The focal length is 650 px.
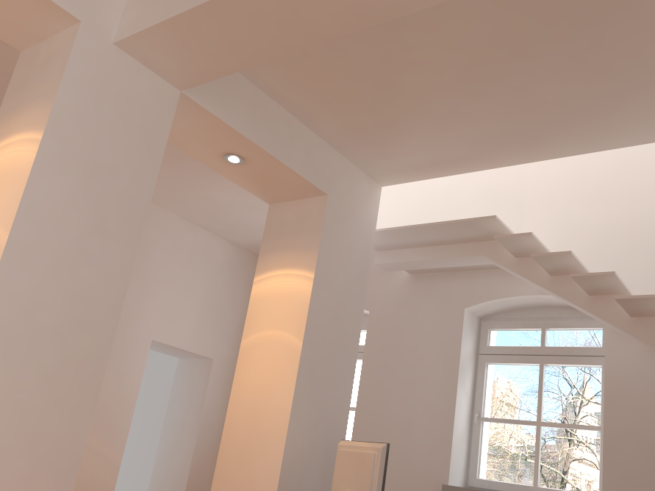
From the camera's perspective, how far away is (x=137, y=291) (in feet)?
22.3

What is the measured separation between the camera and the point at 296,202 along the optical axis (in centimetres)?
533

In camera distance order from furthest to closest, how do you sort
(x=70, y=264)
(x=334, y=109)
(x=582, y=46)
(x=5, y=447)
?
(x=334, y=109) > (x=582, y=46) > (x=70, y=264) > (x=5, y=447)

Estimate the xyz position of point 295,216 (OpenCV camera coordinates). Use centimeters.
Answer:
(-25, -23, 528)

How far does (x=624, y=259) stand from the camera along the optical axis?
548 cm

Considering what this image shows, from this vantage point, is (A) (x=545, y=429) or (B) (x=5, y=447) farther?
(A) (x=545, y=429)

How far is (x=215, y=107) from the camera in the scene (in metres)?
4.26

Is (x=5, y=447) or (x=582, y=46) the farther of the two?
(x=582, y=46)

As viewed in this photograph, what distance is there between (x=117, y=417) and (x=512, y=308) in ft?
13.2

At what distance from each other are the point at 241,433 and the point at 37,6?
3.07 m

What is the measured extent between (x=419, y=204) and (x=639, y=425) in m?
3.10

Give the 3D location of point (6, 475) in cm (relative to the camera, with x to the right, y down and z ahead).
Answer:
(-147, 106, 302)

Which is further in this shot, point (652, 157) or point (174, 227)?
point (174, 227)

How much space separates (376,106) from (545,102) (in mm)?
1138

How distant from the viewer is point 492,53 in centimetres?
384

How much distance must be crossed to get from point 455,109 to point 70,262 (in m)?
2.65

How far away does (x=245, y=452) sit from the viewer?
185 inches

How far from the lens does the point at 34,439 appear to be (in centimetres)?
313

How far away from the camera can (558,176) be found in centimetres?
614

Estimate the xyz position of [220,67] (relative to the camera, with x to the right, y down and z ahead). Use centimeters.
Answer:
(-60, -101, 372)

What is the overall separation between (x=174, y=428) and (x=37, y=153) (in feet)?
16.3

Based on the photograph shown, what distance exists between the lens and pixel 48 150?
3.32 m

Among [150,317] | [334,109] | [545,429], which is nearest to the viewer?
[334,109]
